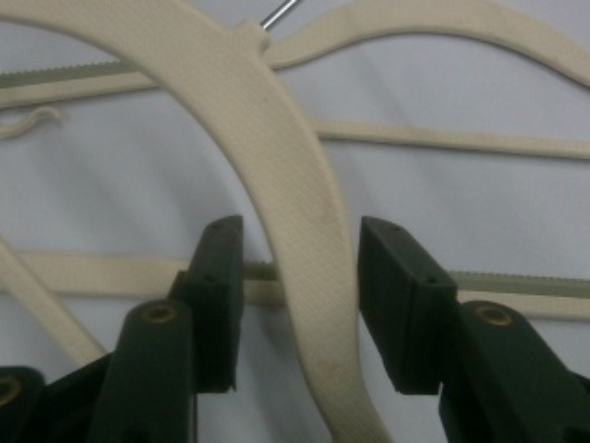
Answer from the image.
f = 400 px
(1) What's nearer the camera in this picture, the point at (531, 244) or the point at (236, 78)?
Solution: point at (236, 78)
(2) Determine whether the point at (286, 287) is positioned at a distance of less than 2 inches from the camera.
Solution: No
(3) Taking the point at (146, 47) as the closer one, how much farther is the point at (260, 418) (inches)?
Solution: 1.6
